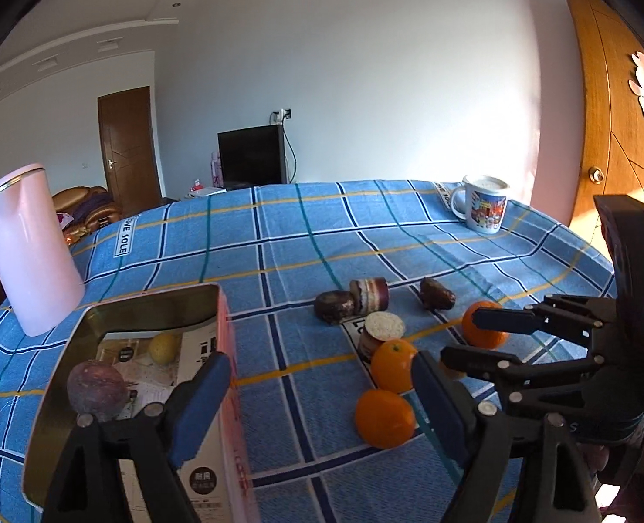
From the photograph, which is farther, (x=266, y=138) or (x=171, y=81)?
(x=171, y=81)

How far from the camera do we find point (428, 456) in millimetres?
120

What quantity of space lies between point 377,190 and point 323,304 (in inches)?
12.81

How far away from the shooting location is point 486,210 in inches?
16.52

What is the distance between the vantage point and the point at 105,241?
35.0cm

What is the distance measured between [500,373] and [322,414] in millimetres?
113

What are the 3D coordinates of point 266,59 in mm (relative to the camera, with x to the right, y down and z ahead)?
(-398, -1491, 1505)

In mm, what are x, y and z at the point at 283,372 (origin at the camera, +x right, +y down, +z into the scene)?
(-29, 83, 186)

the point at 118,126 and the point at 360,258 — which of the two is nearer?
the point at 360,258

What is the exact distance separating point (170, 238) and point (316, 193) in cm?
25.8

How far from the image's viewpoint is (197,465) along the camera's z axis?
0.113 metres

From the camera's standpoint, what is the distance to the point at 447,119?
3.292 ft

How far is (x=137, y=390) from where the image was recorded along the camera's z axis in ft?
0.518

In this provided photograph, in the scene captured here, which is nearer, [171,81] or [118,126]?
[171,81]

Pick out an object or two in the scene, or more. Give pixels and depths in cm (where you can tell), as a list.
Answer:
- pink tin box (230, 334)
- wooden door (620, 129)
- small yellow fruit (164, 348): 17.8 cm
- purple passion fruit (97, 389)

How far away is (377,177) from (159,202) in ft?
12.574

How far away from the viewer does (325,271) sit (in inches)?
12.46

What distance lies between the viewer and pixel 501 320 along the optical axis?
0.165m
